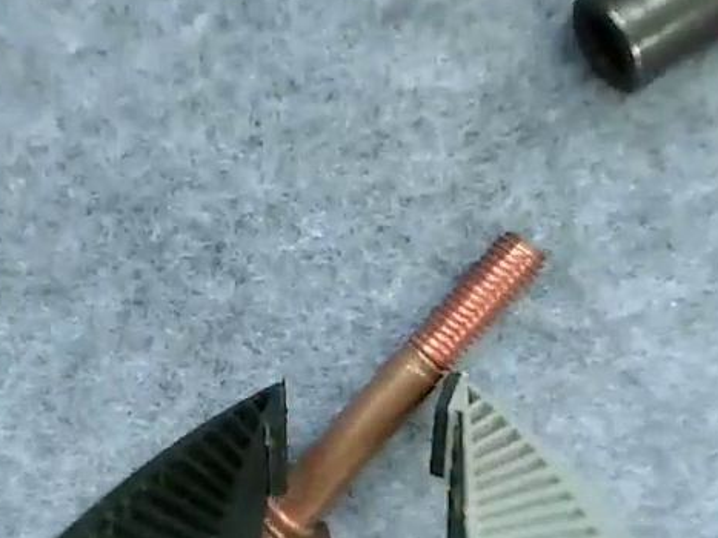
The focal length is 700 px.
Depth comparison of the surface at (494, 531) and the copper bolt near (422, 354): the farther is the copper bolt near (422, 354).
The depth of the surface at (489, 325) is 12.4 centimetres.
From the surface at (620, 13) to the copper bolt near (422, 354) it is 6.1 centimetres.
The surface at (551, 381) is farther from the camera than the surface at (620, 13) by 2.5 centimetres.
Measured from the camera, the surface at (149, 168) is 11.6 centimetres away.
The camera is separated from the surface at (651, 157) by 12.0 centimetres.
